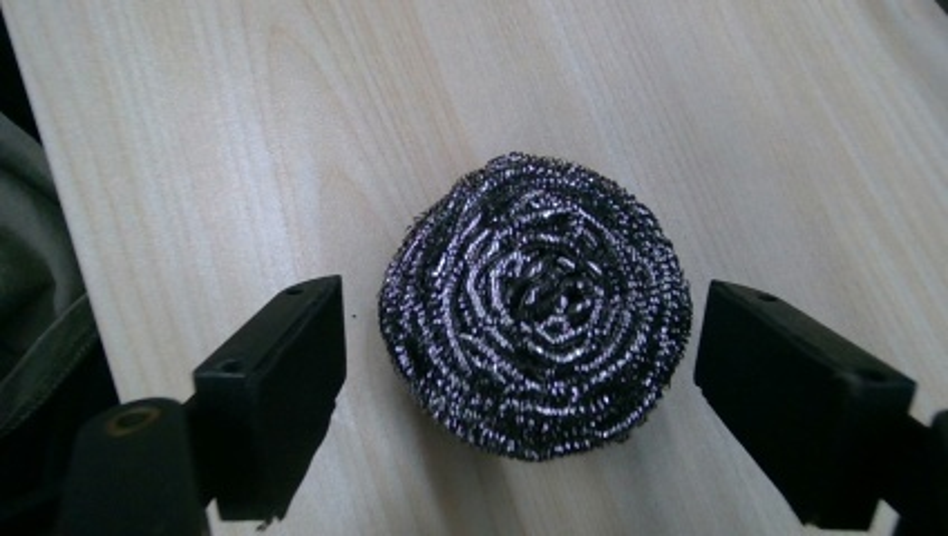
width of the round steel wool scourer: 6 cm
